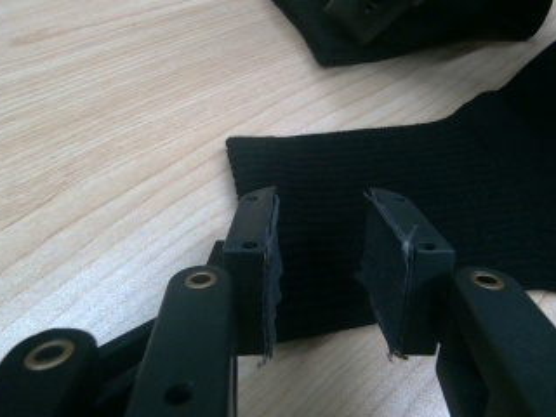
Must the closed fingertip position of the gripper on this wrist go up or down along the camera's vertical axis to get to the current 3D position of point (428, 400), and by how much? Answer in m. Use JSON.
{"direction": "down", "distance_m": 0.046}

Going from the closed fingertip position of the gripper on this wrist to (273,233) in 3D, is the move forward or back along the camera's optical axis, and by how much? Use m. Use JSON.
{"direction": "back", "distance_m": 0.031}

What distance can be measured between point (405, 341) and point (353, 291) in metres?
0.026

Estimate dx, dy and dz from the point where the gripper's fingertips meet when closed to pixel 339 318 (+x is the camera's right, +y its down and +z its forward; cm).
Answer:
(0.6, 2.6, -0.1)

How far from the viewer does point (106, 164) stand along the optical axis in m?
0.143

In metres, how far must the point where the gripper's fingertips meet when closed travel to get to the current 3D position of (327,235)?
0.003

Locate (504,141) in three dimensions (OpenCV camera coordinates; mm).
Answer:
(93, -27, 151)

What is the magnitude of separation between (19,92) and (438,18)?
193mm

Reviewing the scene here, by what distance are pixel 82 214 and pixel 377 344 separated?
0.106 m

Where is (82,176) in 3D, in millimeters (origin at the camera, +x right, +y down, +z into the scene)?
(-72, -12, 140)

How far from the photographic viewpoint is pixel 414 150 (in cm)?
14.7

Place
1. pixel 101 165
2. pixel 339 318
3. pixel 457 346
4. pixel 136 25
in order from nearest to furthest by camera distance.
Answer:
pixel 457 346, pixel 339 318, pixel 101 165, pixel 136 25

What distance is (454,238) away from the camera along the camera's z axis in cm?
11.7

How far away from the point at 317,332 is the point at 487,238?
0.221 ft

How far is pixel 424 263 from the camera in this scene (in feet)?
0.234

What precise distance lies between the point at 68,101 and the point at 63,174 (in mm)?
38

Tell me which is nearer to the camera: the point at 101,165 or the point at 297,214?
the point at 297,214

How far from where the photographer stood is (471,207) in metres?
0.133

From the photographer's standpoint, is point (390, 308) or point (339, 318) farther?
point (339, 318)

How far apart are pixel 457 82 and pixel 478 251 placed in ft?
0.316

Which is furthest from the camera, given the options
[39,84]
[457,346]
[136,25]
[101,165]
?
[136,25]

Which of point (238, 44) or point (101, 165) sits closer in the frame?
point (101, 165)

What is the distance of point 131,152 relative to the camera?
0.146 metres

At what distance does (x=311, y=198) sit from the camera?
0.121m

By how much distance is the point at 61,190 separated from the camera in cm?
13.6

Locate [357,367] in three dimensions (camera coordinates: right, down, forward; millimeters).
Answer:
(23, 46, 108)

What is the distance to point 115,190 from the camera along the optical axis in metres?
0.137
